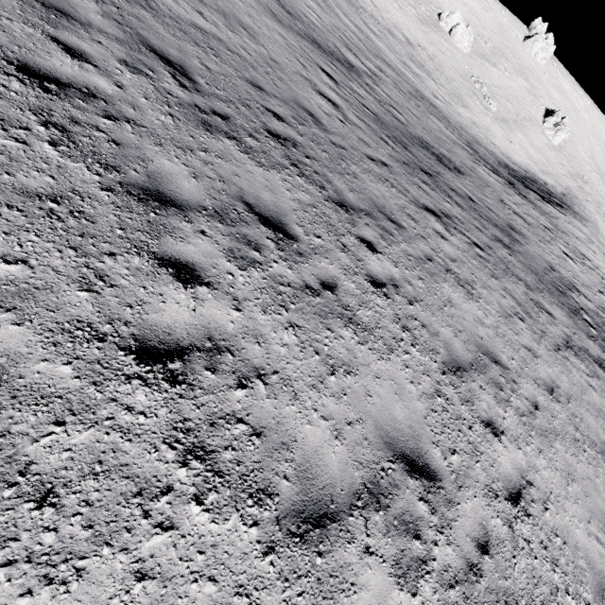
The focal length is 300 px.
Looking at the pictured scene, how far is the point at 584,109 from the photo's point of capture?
226 feet

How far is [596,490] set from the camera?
649 centimetres

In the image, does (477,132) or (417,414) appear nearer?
(417,414)

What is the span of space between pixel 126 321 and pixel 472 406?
18.5 feet

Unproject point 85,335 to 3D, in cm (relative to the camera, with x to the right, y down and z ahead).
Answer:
(-191, 29, 267)

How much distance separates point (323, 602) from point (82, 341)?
3111mm

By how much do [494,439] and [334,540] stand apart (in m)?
3.89

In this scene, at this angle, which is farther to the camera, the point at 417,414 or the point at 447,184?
the point at 447,184

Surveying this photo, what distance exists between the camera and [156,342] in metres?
2.97

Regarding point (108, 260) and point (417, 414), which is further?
point (417, 414)

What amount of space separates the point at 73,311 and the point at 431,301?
20.6ft

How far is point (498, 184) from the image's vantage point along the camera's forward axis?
73.7 ft

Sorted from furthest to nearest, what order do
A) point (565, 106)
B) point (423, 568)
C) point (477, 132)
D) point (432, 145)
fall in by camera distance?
point (565, 106) > point (477, 132) > point (432, 145) > point (423, 568)

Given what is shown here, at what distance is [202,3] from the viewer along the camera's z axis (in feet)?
29.4

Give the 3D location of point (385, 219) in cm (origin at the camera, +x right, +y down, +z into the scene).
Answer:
(209, -209, 763)

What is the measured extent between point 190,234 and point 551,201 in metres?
43.3

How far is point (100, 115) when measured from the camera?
163 inches

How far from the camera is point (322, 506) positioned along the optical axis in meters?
3.07

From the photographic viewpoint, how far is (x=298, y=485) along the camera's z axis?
303 cm

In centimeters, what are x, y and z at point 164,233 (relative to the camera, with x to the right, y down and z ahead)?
(-168, -85, 370)

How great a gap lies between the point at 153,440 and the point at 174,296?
4.79 feet

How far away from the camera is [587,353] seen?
440 inches

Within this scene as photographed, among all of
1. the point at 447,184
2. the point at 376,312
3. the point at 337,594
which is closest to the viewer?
the point at 337,594
